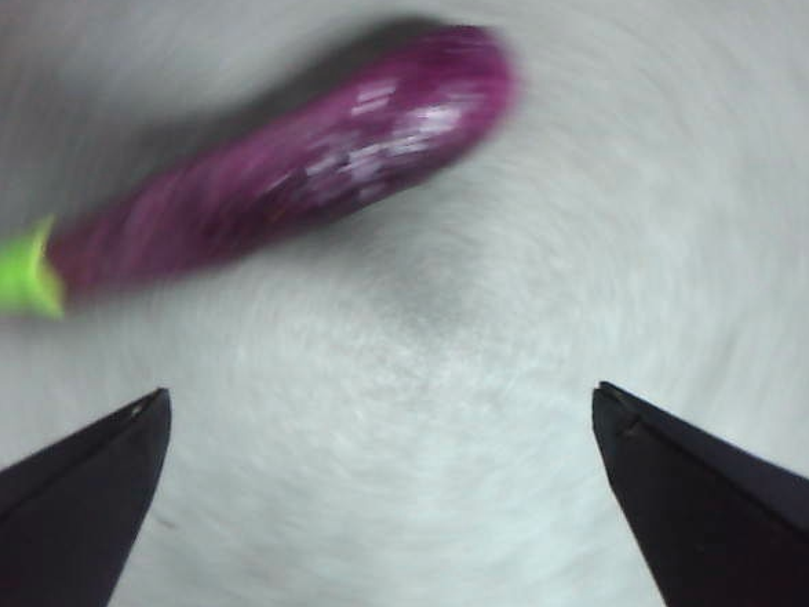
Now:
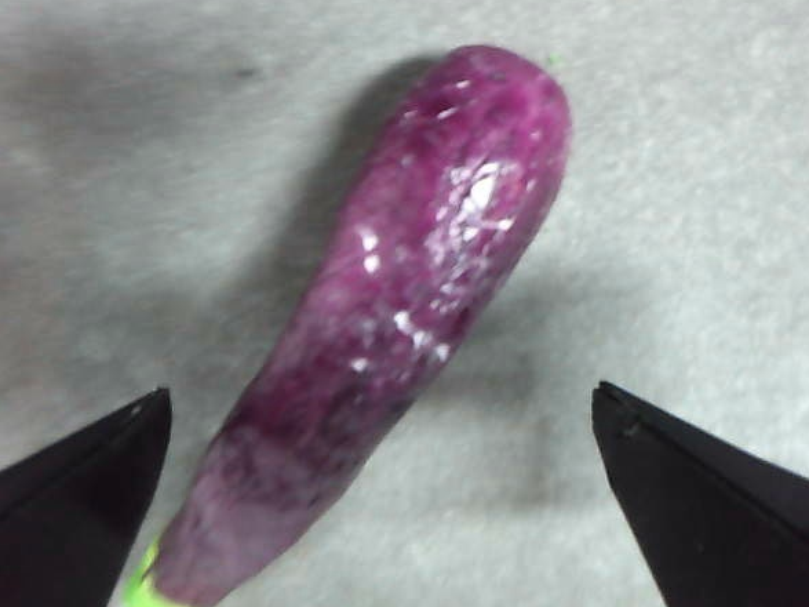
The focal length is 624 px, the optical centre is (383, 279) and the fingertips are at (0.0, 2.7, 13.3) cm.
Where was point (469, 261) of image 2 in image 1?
[417, 146]
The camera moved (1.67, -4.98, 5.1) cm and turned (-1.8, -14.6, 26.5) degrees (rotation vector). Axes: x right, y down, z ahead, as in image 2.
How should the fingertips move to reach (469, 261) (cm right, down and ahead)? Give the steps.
Match in image 1: (417, 146)
Lens distortion: small
Without the rotation = (417, 146) rotated by (1.8, 14.6, -26.5) degrees = (505, 83)
Disparity in y = 83 - 261 = -178 px
Pixels from centre = 83 - 279 = -196 px
Depth = (focal length * move down - pixels from centre * move ahead) / disparity = (624 * (-4.98) - (-196) * 5.1) / (-178) = (-3107.52 - (-999.6)) / (-178) = -2107.92 / (-178) = 11.8 cm
Right of the camera = (x - centre x) * depth / focal length = (469 - 383) * 11.8 / 624 = 1.6 cm
Down from the camera = (y - centre y) * depth / focal length = (261 - 279) * 11.8 / 624 = -0.3 cm
Offset = (right, down, depth) - fingertips = (1.6, -0.3, 11.8) - (0.0, 2.7, 13.3) = (1.6, -3.0, -1.5) cm
Between the fingers? no
